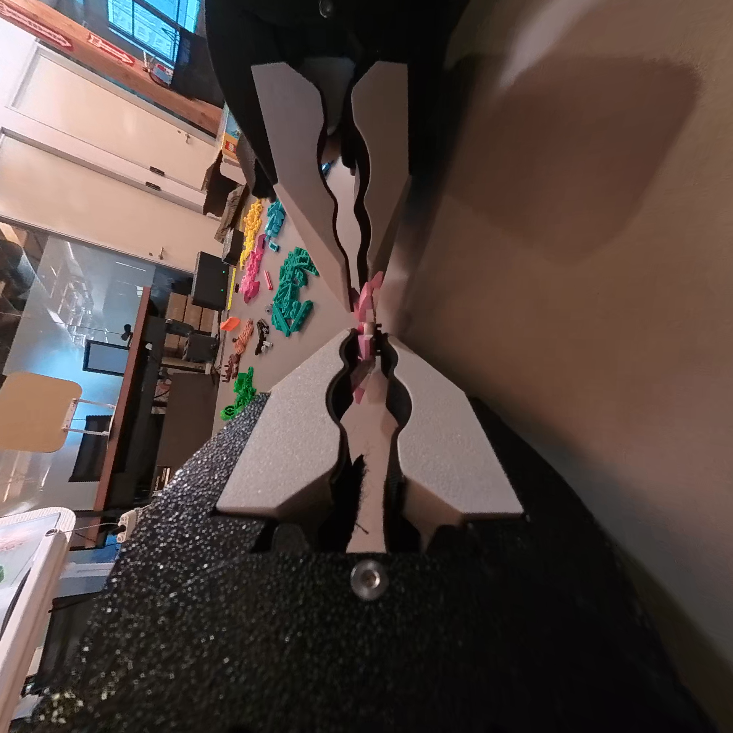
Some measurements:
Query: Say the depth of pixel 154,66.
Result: about 269.8 cm
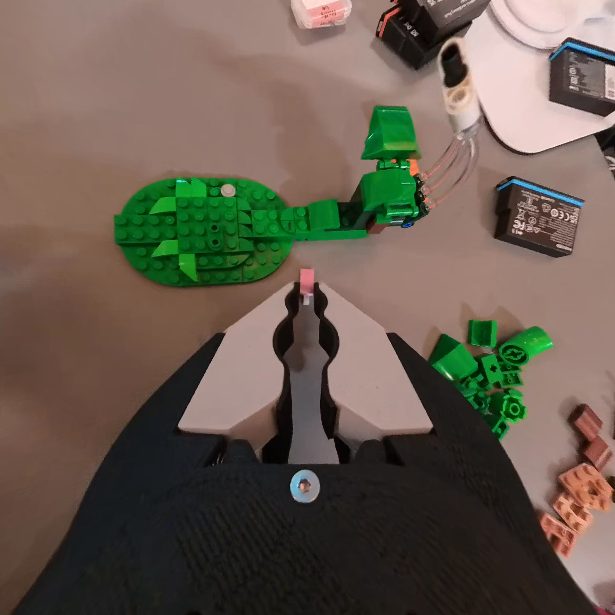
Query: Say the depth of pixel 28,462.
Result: about 12.7 cm
